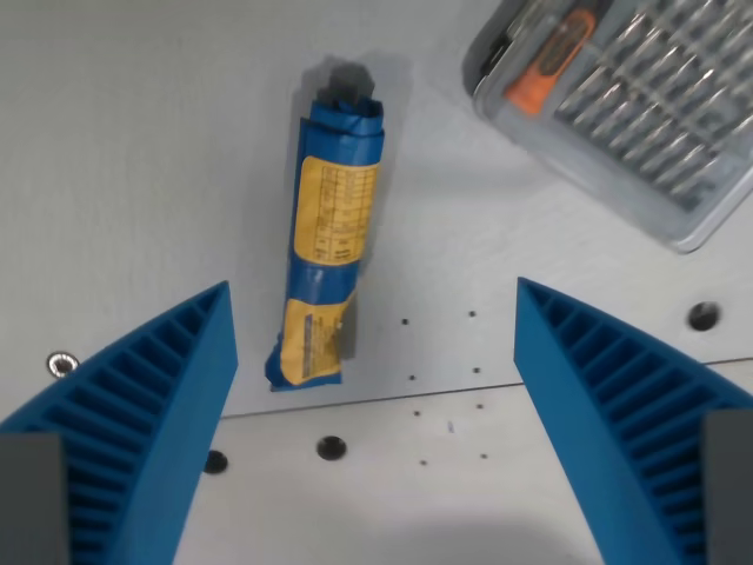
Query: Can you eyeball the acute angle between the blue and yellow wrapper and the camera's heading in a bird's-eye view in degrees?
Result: 12
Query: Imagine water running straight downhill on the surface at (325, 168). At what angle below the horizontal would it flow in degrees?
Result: 21
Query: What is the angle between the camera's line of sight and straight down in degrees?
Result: 27
